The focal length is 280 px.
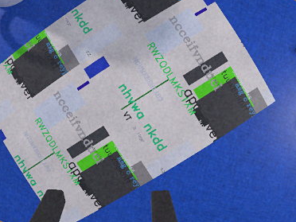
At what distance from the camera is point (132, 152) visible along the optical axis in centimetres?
30.5

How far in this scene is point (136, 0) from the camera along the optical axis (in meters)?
0.294

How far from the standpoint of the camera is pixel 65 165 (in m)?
0.308

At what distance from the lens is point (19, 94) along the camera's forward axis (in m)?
0.304

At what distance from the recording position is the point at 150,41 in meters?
0.296

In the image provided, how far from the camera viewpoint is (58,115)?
30.4 centimetres

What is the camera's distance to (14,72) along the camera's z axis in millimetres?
303

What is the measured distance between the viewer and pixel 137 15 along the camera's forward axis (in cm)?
29.5
